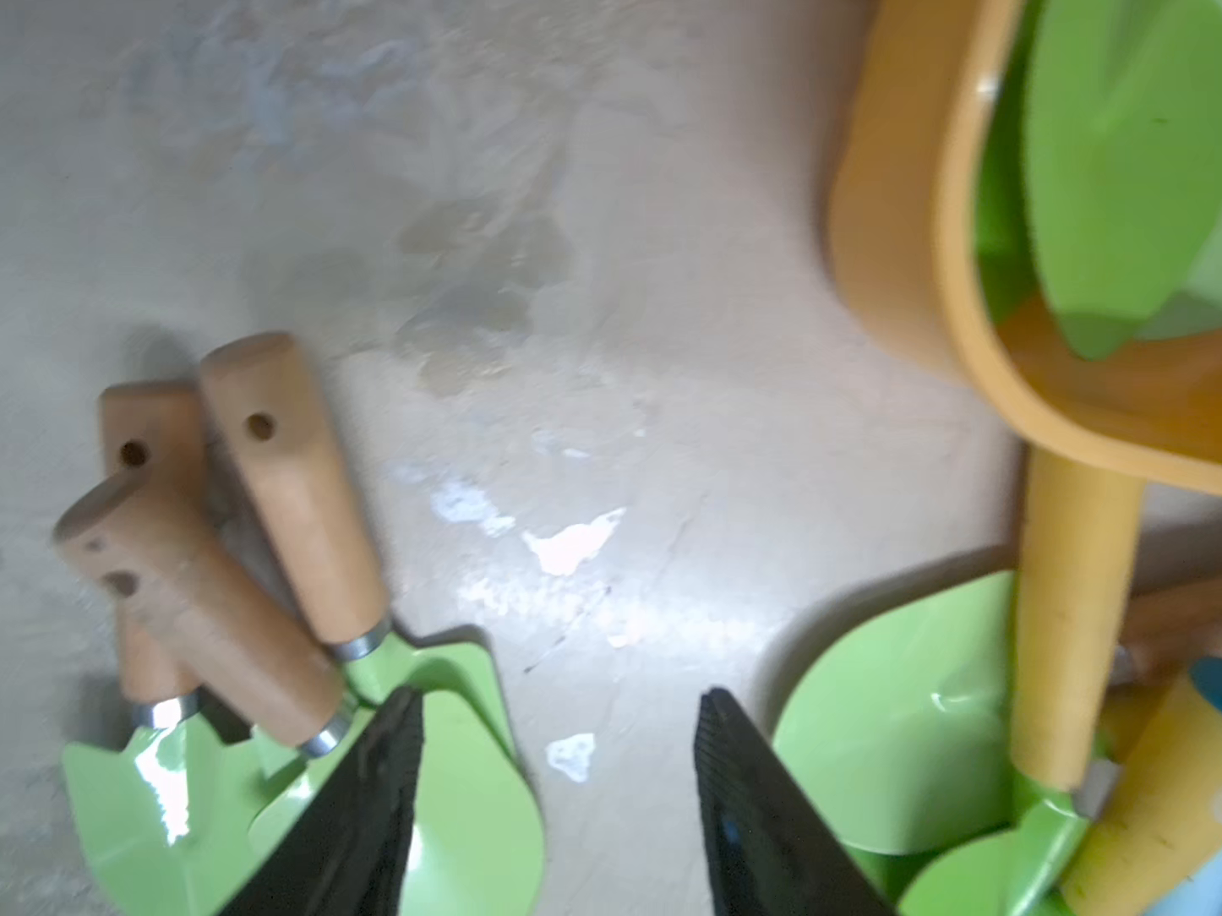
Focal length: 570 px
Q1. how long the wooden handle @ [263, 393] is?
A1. about 7.9 centimetres

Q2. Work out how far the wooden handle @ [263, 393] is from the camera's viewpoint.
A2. about 12.8 centimetres

